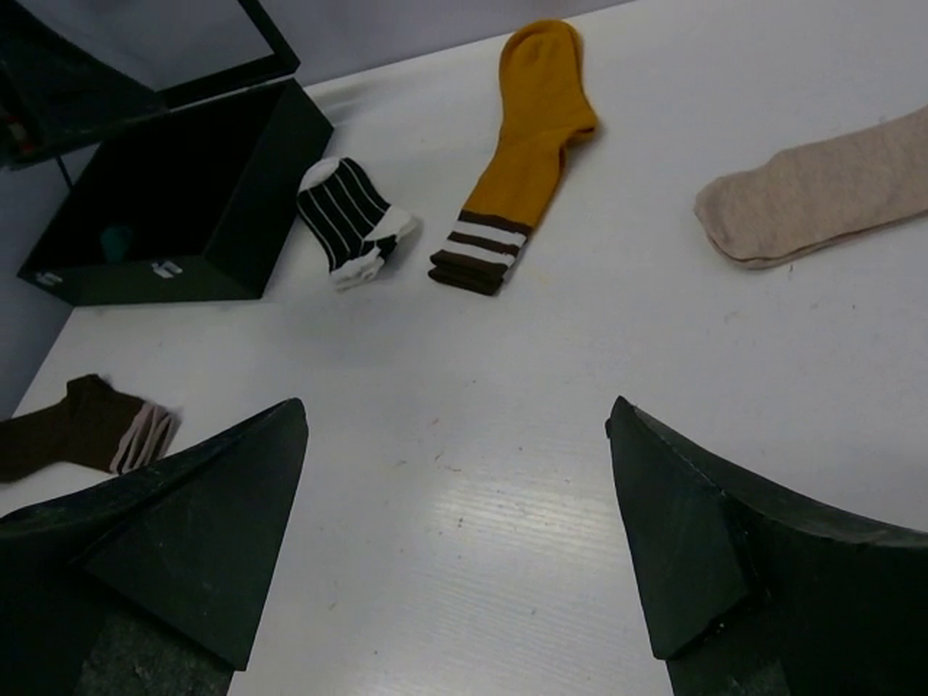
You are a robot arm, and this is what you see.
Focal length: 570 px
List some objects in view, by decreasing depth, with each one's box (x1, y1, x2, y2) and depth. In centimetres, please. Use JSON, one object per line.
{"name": "dark brown sock", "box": [0, 376, 177, 483], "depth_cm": 58.9}
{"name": "black white striped sock", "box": [297, 158, 416, 287], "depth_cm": 55.9}
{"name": "mustard yellow sock", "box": [429, 20, 597, 296], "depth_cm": 52.0}
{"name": "beige sock", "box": [695, 107, 928, 268], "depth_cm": 37.0}

